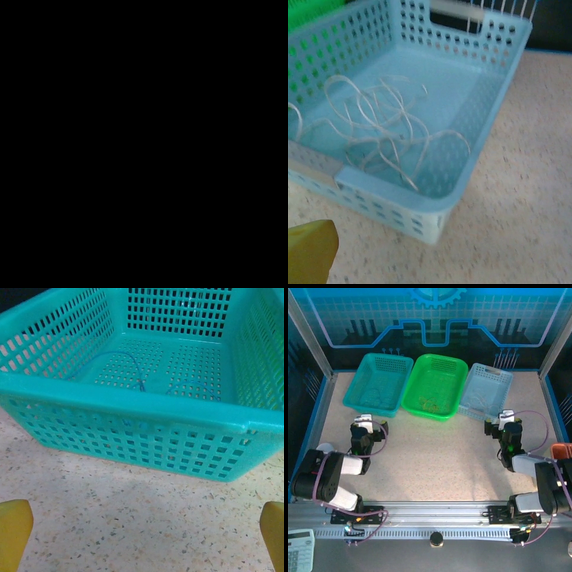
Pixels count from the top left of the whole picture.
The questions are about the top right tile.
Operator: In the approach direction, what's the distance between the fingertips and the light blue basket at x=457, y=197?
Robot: 1.2 in
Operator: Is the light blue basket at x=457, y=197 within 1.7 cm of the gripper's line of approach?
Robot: yes
